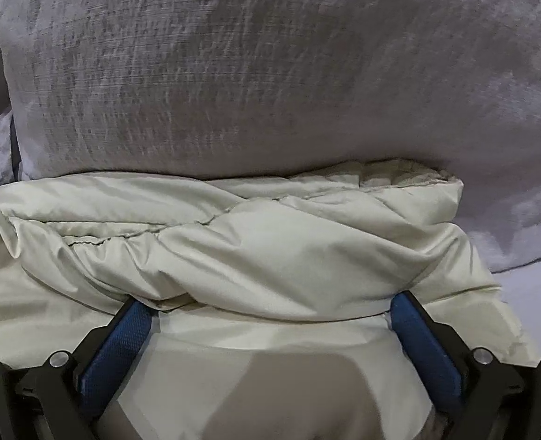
Who's closer to the camera, the spot at pixel (382, 309) or the spot at pixel (251, 429)? spot at pixel (251, 429)
i need the depth for the spot at pixel (183, 362)
(in cm) Digits only. 8.9
Let me know the depth of the spot at pixel (313, 340). (in cm) Digits only. 9.9
What's the depth of the spot at pixel (349, 337) in this frame in cm? Digits only. 9.9
